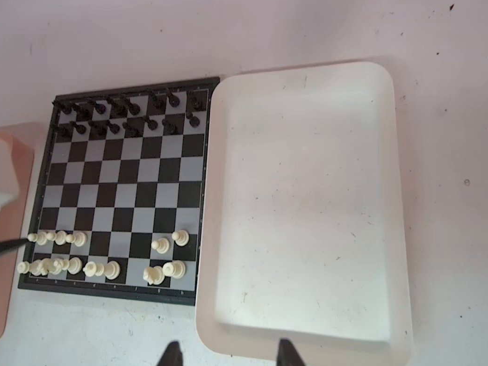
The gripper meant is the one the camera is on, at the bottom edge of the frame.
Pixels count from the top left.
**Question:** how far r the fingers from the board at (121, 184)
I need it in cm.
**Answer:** Estimated at 32.1 centimeters.

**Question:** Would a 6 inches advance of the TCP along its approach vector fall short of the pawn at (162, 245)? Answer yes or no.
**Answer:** yes

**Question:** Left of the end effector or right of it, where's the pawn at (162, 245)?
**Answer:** For the pawn at (162, 245), it's left.

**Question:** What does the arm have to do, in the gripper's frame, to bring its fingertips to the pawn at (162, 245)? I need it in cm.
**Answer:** The hand-frame displacement from the fingertips to the pawn at (162, 245) is 6.6 centimeters to the left, 12.9 centimeters down and 21.5 centimeters forward.

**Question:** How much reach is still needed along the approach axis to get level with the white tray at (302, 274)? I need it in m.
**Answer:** Roughly 0.182 meters.

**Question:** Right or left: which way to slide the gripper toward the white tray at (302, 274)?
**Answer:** From what I can see, right.

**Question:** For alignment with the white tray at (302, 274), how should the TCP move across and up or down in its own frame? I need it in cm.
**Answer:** The gripper should go 8.1 centimeters to the right and 13.9 centimeters down.

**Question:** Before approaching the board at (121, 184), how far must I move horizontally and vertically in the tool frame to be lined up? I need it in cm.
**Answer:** In the gripper's frame, pointing the fingers straight at the board at (121, 184) calls for a shift of 12.3 centimeters to the left and 9.3 centimeters down.

